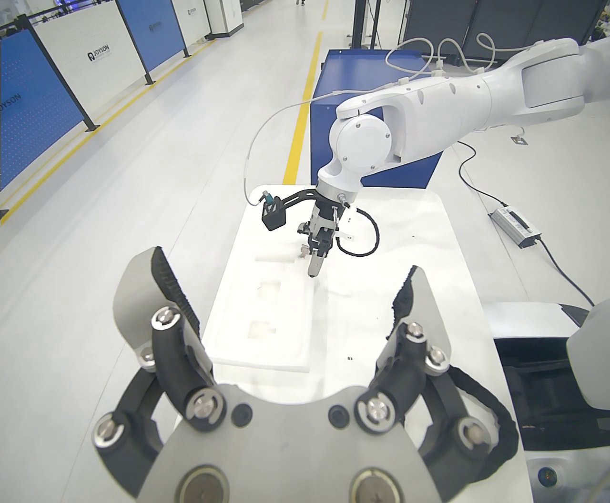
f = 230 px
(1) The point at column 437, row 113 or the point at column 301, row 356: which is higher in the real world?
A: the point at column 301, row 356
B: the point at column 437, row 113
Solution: B: the point at column 437, row 113
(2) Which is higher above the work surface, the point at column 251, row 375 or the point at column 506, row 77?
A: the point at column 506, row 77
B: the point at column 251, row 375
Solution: A: the point at column 506, row 77
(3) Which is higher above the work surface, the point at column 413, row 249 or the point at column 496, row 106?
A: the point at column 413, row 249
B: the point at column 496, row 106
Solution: B: the point at column 496, row 106
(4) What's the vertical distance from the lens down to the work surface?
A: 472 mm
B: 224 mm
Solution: A: 472 mm
